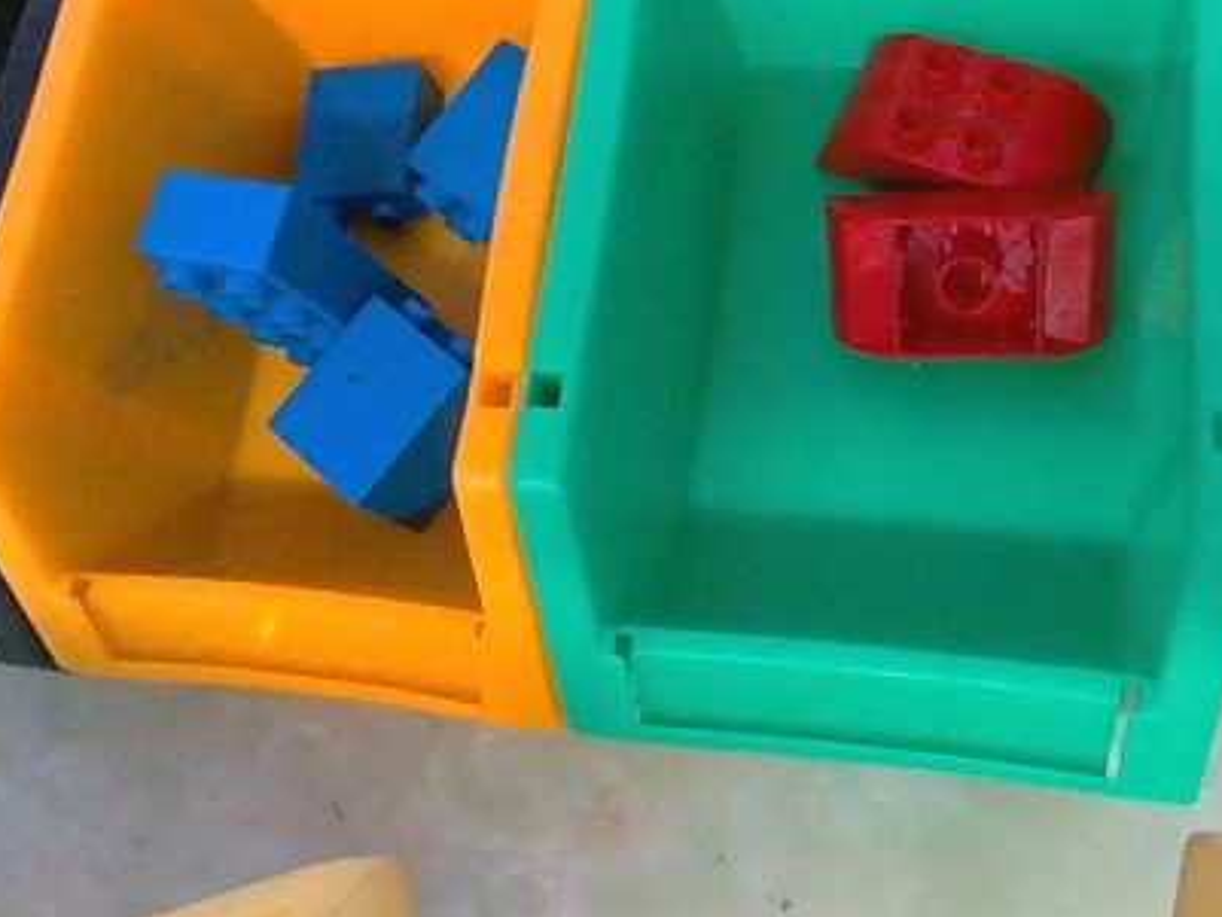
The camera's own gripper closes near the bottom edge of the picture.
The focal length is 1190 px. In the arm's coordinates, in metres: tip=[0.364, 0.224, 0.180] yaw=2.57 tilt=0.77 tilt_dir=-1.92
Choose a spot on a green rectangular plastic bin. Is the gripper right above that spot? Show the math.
Green rectangular plastic bin: at (806, 549)
Spot straight below the gripper: (958, 853)
Gap right in the picture ≈ -0.029 m
Gap up in the picture ≈ 0.065 m
Picture right, in the arm's axes = (cos(yaw), sin(yaw)) = (cos(2.57), sin(2.57)) = (-0.841, 0.541)
Picture up, in the arm's axes = (-sin(yaw), cos(yaw)) = (-0.541, -0.841)
Move = gap right × picture right + gap up × picture up = -0.029 × (-0.841, 0.541) + 0.065 × (-0.541, -0.841) = (-0.011, -0.070) m
New position = tip + move = (0.364, 0.224) + (-0.011, -0.070) = (0.353, 0.154) m
Distance to move = √((-0.011)² + (-0.070)²) = 0.071 m
Lined up (within 0.02 m)? 0.071 ≥ 0.02, so no
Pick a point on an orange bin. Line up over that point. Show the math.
Orange bin: at (169, 543)
Spot straight below the gripper: (958, 853)
Gap right in the picture ≈ -0.178 m
Gap up in the picture ≈ 0.071 m
Picture right, in the arm's axes = (cos(yaw), sin(yaw)) = (cos(2.57), sin(2.57)) = (-0.841, 0.541)
Picture up, in the arm's axes = (-sin(yaw), cos(yaw)) = (-0.541, -0.841)
Move = gap right × picture right + gap up × picture up = -0.178 × (-0.841, 0.541) + 0.071 × (-0.541, -0.841) = (0.111, -0.156) m
New position = tip + move = (0.364, 0.224) + (0.111, -0.156) = (0.475, 0.068) m
Distance to move = √(0.111² + (-0.156)²) = 0.191 m
Lined up before moving (within 0.02 m)? 0.191 ≥ 0.02, so no
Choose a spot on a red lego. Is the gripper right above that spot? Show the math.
Red lego: at (976, 269)
Spot straight below the gripper: (958, 853)
Gap right in the picture ≈ 0.014 m
Gap up in the picture ≈ 0.116 m
Picture right, in the arm's axes = (cos(yaw), sin(yaw)) = (cos(2.57), sin(2.57)) = (-0.841, 0.541)
Picture up, in the arm's axes = (-sin(yaw), cos(yaw)) = (-0.541, -0.841)
Move = gap right × picture right + gap up × picture up = 0.014 × (-0.841, 0.541) + 0.116 × (-0.541, -0.841) = (-0.075, -0.090) m
New position = tip + move = (0.364, 0.224) + (-0.075, -0.090) = (0.289, 0.134) m
Distance to move = √((-0.075)² + (-0.090)²) = 0.117 m
Lined up (within 0.02 m)? 0.117 ≥ 0.02, so no
